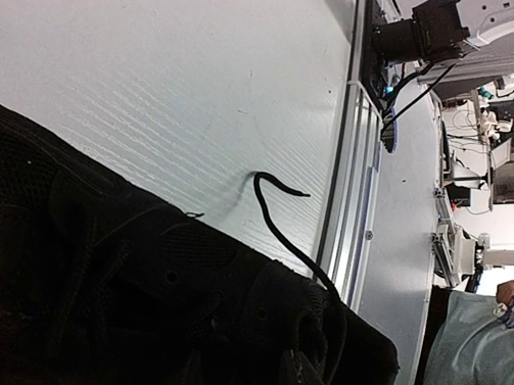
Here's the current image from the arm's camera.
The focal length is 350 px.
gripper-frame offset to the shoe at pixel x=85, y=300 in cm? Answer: left by 4.2cm / up by 2.6cm / back by 0.2cm
